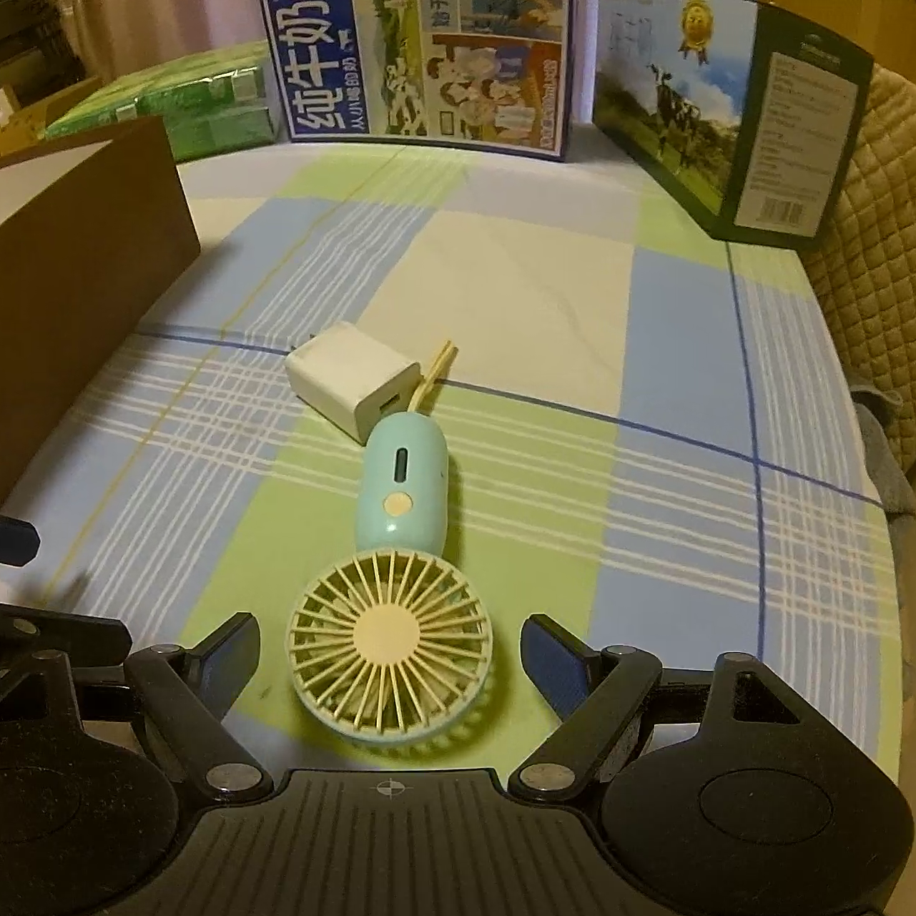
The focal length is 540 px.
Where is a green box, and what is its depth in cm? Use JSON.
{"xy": [739, 101], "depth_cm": 23.0}
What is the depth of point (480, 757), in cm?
16.4
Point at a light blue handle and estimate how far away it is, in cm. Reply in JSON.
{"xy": [405, 456], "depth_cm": 19.8}
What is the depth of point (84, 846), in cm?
4.0
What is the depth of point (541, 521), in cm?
21.4
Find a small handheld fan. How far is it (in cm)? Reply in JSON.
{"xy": [389, 637], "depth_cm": 15.6}
